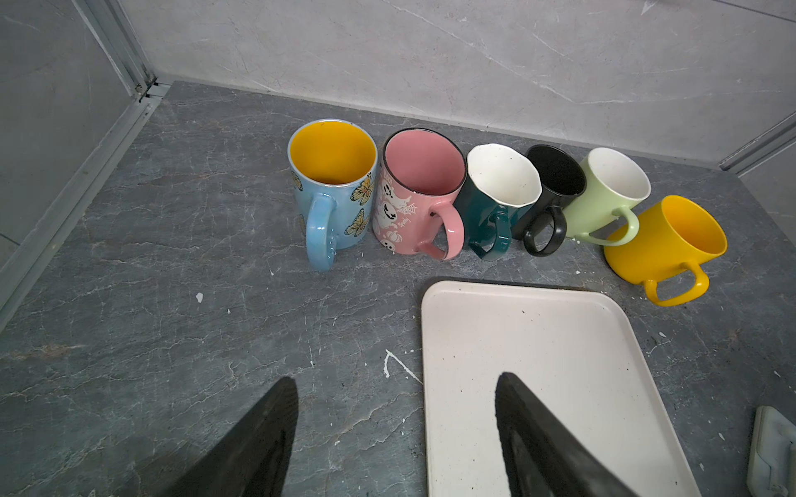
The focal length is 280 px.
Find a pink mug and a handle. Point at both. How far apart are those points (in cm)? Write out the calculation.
Pink mug: pixel (424, 173), depth ≈ 33.1 cm
Handle: pixel (697, 290), depth ≈ 31.5 cm
Offset in the image plane ≈ 33.4 cm
Depth offset = 33.1 - 31.5 = 1.6 cm
Total distance = sqrt(offset in the image plane^2 + depth offset^2) = sqrt(33.4^2 + 1.6^2) = 33.4 cm
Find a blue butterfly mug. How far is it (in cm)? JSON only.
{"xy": [333, 152], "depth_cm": 30.7}
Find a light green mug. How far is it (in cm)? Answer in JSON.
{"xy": [609, 166], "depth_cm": 37.8}
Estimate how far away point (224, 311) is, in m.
0.286
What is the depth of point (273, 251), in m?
0.327
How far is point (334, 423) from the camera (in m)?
0.255
